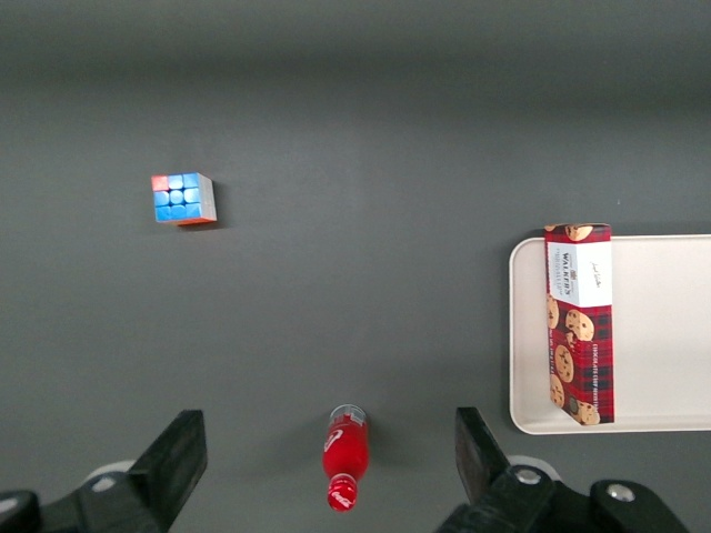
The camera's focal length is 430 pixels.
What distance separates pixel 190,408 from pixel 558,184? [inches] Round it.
23 in or so.

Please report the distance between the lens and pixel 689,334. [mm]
It's 582 mm away.

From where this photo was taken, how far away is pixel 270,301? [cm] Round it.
Looks like 58 cm.

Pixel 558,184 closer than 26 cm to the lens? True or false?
false

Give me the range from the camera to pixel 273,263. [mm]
It's about 577 mm away.

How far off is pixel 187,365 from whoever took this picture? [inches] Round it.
It's 23 in away.

